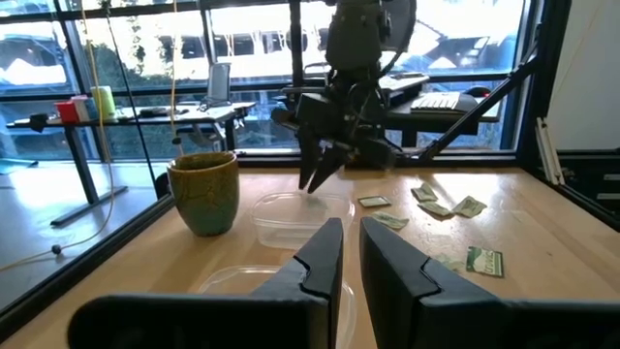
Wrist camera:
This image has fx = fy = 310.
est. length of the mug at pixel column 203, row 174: 132 mm
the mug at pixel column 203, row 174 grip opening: 90 mm
